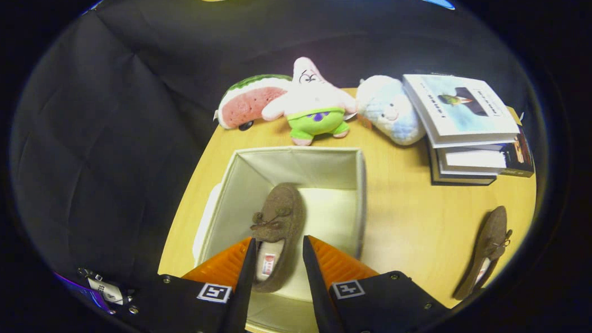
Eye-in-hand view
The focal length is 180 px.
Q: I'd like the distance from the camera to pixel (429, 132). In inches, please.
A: 9.2
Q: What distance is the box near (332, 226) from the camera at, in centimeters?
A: 32.3
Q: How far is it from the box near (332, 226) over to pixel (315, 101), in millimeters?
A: 287
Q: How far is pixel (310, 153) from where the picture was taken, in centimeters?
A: 23.3
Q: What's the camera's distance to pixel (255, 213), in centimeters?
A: 30.7
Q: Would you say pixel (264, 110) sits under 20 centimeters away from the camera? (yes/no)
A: no
